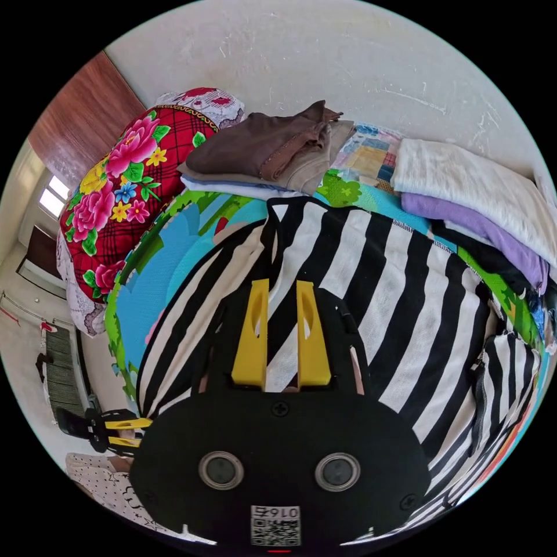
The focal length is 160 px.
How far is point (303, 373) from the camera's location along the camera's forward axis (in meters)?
0.061

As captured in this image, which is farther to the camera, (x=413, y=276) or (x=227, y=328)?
(x=413, y=276)

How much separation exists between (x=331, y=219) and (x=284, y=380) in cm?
25.0

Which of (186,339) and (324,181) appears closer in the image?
(186,339)

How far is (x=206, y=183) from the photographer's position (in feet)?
1.282

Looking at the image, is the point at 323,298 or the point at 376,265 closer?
the point at 323,298

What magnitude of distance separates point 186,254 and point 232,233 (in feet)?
0.418

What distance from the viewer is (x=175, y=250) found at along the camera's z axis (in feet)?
1.157

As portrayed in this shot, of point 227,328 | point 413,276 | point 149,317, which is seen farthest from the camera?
point 149,317

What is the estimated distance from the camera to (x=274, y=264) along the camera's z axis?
0.817ft

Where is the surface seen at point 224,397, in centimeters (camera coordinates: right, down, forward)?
(-1.9, 4.0, 4.7)

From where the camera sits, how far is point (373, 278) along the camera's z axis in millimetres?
208

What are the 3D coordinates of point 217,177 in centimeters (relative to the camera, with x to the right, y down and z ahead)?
(-15.5, -26.3, 34.3)

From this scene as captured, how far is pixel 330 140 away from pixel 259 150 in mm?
168

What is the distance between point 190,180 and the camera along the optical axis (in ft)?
1.365

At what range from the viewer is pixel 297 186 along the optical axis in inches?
10.20

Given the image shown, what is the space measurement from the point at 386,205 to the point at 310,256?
0.623ft

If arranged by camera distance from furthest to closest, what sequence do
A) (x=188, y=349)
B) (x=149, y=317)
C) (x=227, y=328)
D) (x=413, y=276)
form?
(x=149, y=317) > (x=188, y=349) > (x=413, y=276) > (x=227, y=328)

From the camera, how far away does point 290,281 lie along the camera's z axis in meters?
0.242

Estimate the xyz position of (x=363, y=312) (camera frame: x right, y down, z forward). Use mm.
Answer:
(112, 39, 199)

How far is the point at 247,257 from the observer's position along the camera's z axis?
27.6 centimetres

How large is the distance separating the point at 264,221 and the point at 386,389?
33.1cm

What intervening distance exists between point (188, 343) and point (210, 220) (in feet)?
0.907
